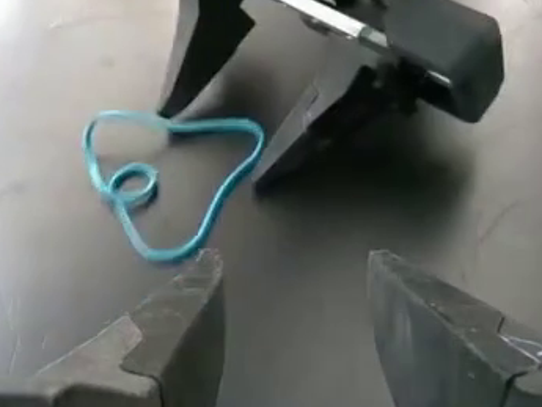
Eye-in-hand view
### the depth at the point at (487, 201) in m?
About 0.219 metres.

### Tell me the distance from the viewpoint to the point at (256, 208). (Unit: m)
About 0.232 metres.

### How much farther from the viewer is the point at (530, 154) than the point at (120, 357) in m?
About 0.169 metres.

